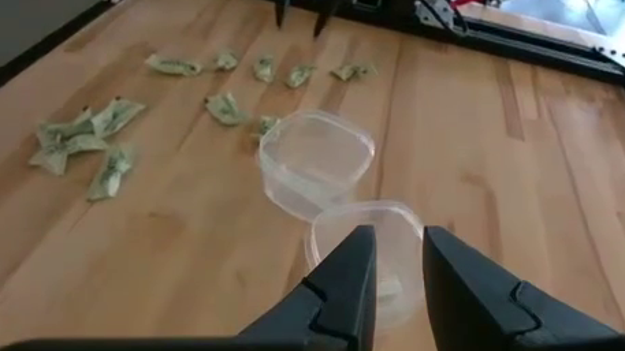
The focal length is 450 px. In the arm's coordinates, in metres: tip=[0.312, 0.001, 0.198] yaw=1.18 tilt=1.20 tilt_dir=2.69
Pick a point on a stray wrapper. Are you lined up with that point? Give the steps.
Stray wrapper: pixel (115, 168)
Spot straight below the gripper: below the picture
Error right in the picture ≈ -0.192 m
Error up in the picture ≈ 0.207 m
Picture right, in the arm's axes = (cos(yaw), sin(yaw)) = (cos(1.18), sin(1.18)) = (0.381, 0.925)
Picture up, in the arm's axes = (-sin(yaw), cos(yaw)) = (-0.925, 0.381)
Move = error right × picture right + error up × picture up = -0.192 × (0.381, 0.925) + 0.207 × (-0.925, 0.381) = (-0.265, -0.099) m
Goal = tip + move = (0.312, 0.001) + (-0.265, -0.099) = (0.047, -0.098) m
Distance to move = √((-0.265)² + (-0.099)²) = 0.283 m
Lined up (within 0.02 m)? 0.283 ≥ 0.02, so no
